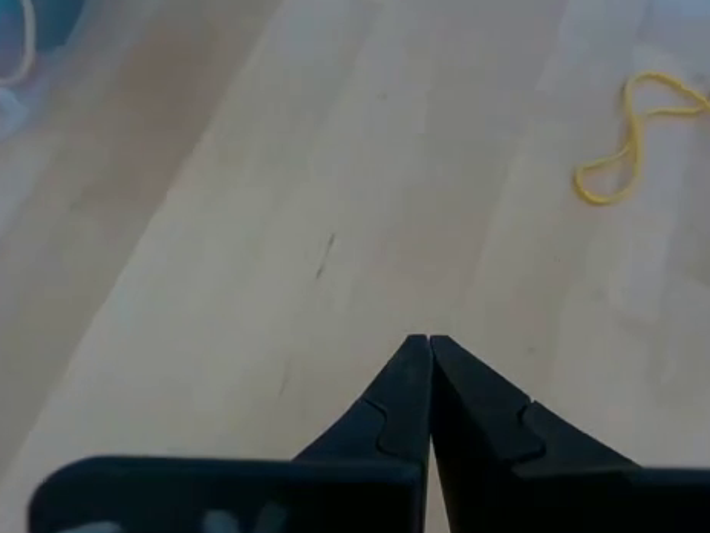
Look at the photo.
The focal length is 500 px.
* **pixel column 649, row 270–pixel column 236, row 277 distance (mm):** 201
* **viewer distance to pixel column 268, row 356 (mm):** 204
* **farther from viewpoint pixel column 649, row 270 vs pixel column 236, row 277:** pixel column 649, row 270
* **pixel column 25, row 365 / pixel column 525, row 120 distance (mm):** 251
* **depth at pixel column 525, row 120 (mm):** 256
